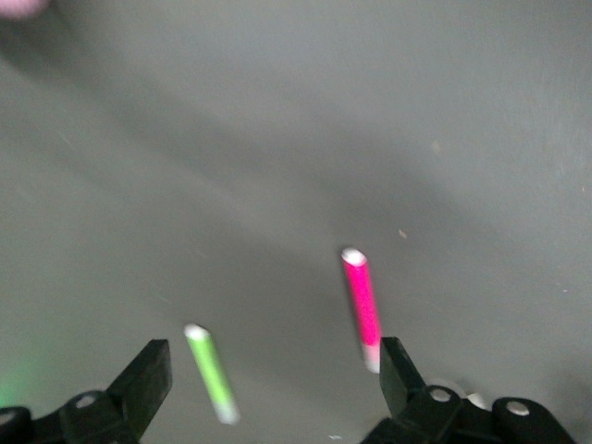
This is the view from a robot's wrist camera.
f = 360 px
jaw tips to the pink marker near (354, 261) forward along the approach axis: 13.4 cm
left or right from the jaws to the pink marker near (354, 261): right
